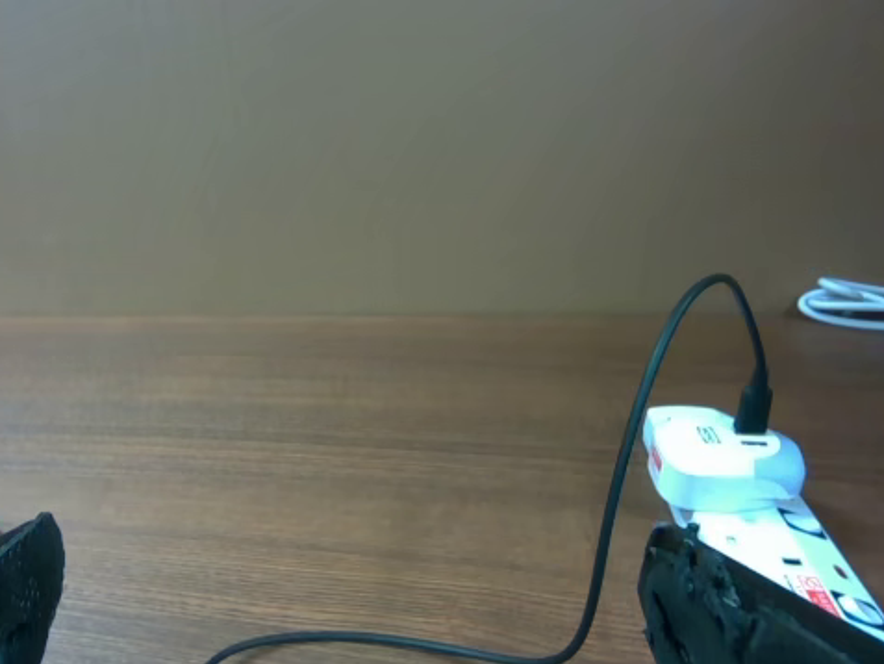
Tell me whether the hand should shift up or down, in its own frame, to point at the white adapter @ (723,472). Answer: down
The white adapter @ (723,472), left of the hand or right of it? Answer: right
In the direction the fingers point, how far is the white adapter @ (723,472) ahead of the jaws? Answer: 17.4 cm
